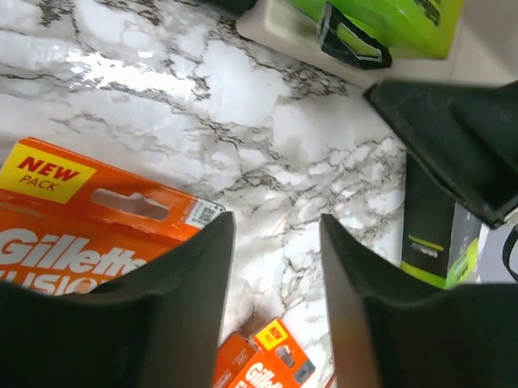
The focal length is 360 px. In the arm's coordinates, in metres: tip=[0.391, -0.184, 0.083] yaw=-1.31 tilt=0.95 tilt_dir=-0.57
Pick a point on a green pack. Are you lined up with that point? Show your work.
Green pack: pixel (401, 0)
Spot straight below the gripper: (193, 188)
Gap right in the picture ≈ 0.052 m
Gap up in the picture ≈ 0.089 m
Picture right, in the arm's axes = (cos(yaw), sin(yaw)) = (cos(-1.31), sin(-1.31)) = (0.258, -0.966)
Picture up, in the arm's axes = (-sin(yaw), cos(yaw)) = (0.966, 0.258)
Move = gap right × picture right + gap up × picture up = 0.052 × (0.258, -0.966) + 0.089 × (0.966, 0.258) = (0.099, -0.027) m
New position = tip + move = (0.391, -0.184) + (0.099, -0.027) = (0.490, -0.211) m
Length of the move = √(0.099² + (-0.027)²) = 0.103 m
Lined up (within 0.02 m)? 0.103 ≥ 0.02, so no
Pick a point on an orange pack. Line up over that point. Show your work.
Orange pack: pixel (83, 220)
Spot straight below the gripper: (193, 188)
Gap right in the picture ≈ -0.060 m
Gap up in the picture ≈ 0.007 m (measured in the arm's xy plane; from this camera angle, the point appears below the landing spot)
Picture right, in the arm's axes = (cos(yaw), sin(yaw)) = (cos(-1.31), sin(-1.31)) = (0.258, -0.966)
Picture up, in the arm's axes = (-sin(yaw), cos(yaw)) = (0.966, 0.258)
Move = gap right × picture right + gap up × picture up = -0.060 × (0.258, -0.966) + 0.007 × (0.966, 0.258) = (-0.009, 0.060) m
New position = tip + move = (0.391, -0.184) + (-0.009, 0.060) = (0.382, -0.124) m
Length of the move = √((-0.009)² + 0.060²) = 0.061 m
Lined up before moving (within 0.02 m)? 0.061 ≥ 0.02, so no
